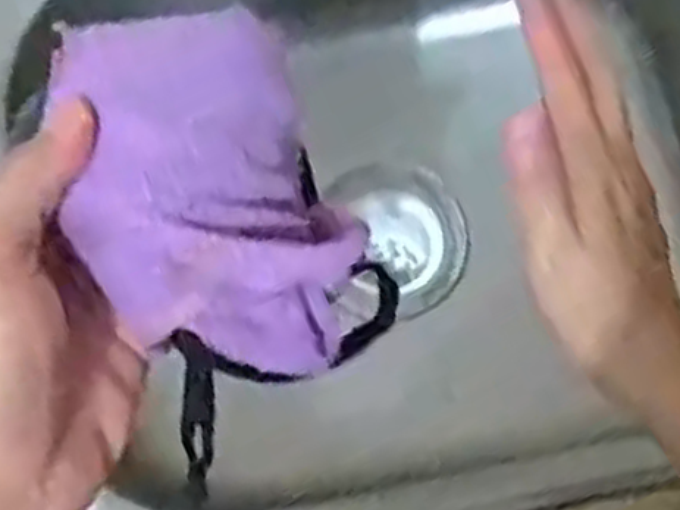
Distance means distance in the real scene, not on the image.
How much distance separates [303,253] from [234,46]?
72 millimetres

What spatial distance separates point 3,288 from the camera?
292 millimetres

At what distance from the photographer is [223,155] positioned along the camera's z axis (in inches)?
13.62

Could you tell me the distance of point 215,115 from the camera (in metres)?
0.344

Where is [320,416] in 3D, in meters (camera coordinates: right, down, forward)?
(-0.013, 0.109, 0.734)

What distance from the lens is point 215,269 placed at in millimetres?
340

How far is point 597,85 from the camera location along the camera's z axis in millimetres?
443

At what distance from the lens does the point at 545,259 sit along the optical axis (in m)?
0.410

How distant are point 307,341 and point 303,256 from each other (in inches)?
1.21

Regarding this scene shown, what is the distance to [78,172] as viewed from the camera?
1.054 ft

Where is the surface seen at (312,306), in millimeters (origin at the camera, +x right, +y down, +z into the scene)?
(-9, 18, 376)

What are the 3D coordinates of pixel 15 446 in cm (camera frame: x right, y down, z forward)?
(-8.8, 5.2, 29.9)

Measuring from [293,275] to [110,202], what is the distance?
7.1 centimetres

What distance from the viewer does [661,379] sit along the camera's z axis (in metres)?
0.409

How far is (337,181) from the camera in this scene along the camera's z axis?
763mm

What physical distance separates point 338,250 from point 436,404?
0.364 meters
